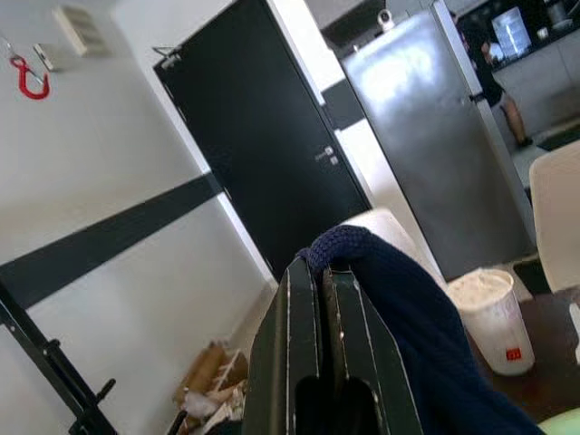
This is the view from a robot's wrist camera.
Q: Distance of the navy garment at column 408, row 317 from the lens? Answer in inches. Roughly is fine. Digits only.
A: 4
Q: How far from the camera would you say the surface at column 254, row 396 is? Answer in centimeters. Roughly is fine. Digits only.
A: 6
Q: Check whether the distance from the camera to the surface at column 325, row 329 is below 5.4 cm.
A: no
